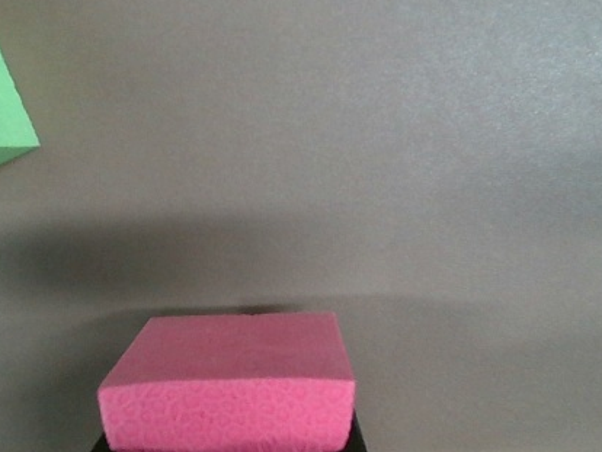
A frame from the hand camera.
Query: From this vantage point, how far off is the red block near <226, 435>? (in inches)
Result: 5.0 inches.
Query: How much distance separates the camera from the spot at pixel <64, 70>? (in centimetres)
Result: 22.2 centimetres.
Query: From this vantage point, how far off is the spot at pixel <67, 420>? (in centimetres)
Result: 23.9 centimetres.
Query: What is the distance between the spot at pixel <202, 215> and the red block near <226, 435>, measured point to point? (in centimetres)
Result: 11.3 centimetres.
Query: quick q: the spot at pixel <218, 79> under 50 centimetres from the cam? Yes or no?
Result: Yes.
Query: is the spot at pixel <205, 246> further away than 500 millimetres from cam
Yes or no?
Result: No.
